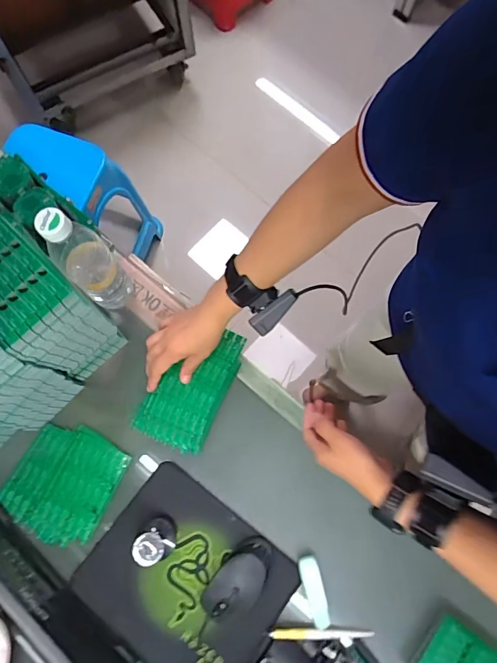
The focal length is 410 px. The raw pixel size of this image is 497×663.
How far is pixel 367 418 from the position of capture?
1279 millimetres

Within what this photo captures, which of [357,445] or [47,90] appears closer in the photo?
[357,445]

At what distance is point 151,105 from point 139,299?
1.24m

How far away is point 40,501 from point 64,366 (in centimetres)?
20.1

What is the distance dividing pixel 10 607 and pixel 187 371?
32.6 centimetres

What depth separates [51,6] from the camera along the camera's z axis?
134.5 centimetres

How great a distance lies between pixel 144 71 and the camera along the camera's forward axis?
4.601 feet

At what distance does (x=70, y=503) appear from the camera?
577mm

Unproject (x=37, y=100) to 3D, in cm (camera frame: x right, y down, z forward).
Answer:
(-67.9, -74.3, 132.2)

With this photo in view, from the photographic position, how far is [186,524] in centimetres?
57.8

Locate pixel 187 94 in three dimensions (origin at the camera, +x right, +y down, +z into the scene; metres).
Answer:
(-0.242, -0.949, 1.642)

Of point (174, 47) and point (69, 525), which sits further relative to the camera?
point (174, 47)

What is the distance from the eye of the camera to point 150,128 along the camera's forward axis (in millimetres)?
1679

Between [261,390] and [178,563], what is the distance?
0.26m

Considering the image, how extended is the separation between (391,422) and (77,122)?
153.1cm

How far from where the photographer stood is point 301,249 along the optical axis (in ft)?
1.54

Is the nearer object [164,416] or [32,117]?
[164,416]

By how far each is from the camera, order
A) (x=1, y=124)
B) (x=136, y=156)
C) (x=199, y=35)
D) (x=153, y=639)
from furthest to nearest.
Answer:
(x=136, y=156), (x=199, y=35), (x=1, y=124), (x=153, y=639)

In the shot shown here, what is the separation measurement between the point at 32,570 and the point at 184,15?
1.50 meters

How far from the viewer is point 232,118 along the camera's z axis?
1858 millimetres

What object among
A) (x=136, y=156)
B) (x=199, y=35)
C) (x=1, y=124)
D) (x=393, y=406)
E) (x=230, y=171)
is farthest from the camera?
(x=230, y=171)

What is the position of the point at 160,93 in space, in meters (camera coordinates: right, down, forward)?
(-0.332, -0.897, 1.544)

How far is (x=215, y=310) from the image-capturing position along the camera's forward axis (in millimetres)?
532
